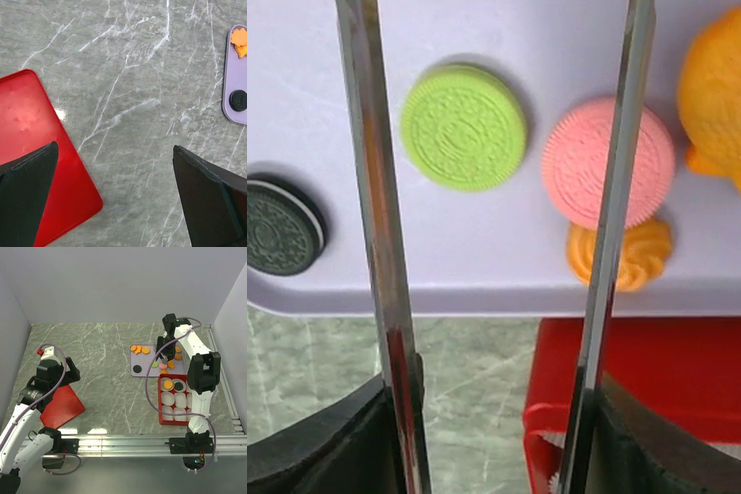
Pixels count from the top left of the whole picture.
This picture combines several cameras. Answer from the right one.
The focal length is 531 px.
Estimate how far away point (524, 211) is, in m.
0.208
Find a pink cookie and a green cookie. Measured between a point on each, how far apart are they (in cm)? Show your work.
Pink cookie: at (580, 160), depth ≈ 17.7 cm
Green cookie: at (464, 127), depth ≈ 17.8 cm
Gap in the image plane ≈ 4.1 cm
Depth gap = 17.8 - 17.7 = 0.1 cm
Total distance = √(gap in the image plane² + depth gap²) = √(4.1² + 0.1²) = 4.1 cm
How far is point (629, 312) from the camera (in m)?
0.221
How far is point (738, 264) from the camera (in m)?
0.208
